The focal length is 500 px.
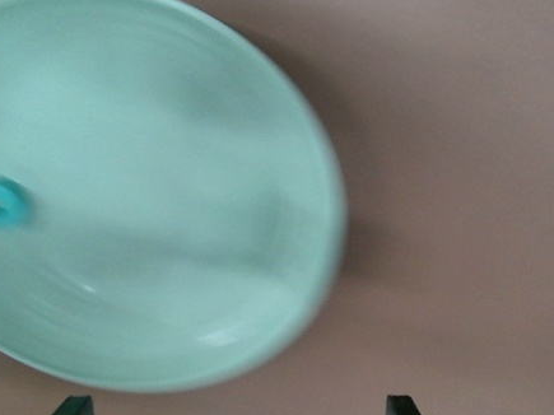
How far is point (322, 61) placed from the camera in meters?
0.210

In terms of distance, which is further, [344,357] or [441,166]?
[344,357]

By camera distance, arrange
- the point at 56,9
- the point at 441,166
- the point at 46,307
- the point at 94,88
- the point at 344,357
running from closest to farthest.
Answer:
the point at 56,9
the point at 94,88
the point at 441,166
the point at 46,307
the point at 344,357

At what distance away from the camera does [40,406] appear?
0.299m

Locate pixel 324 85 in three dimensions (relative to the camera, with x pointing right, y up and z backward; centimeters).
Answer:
(2.0, 5.2, -21.5)

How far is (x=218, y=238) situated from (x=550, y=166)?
16.2 cm

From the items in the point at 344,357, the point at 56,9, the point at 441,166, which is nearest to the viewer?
the point at 56,9

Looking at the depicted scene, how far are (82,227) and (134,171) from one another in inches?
1.60

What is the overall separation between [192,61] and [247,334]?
0.454 feet

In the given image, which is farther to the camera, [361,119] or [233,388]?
[233,388]

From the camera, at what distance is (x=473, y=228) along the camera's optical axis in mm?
249

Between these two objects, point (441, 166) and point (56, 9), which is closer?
point (56, 9)

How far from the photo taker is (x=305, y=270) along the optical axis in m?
0.240

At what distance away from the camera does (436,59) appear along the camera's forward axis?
21.1 centimetres

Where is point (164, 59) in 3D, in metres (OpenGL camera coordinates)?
(-0.046, 0.060, -0.201)

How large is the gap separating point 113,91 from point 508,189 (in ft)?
0.616

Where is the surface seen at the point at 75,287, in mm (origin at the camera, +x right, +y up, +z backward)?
(-103, -41, -251)

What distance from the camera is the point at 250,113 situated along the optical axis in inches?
8.33

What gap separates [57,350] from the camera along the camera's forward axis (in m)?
0.256

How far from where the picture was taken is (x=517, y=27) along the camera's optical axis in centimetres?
20.6

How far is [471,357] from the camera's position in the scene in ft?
0.944

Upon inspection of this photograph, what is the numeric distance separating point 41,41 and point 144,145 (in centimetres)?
5.7

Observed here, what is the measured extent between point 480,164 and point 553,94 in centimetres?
4.2
